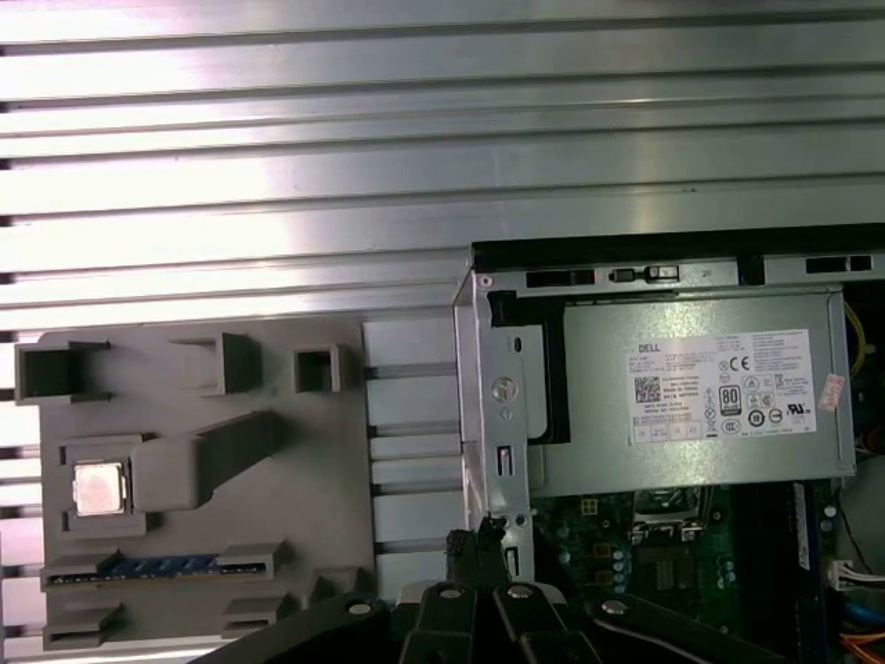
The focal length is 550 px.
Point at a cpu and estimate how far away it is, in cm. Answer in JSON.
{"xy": [97, 487], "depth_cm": 35.2}
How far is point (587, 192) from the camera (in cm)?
38.6
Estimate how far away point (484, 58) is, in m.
0.387
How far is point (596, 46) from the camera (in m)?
0.389
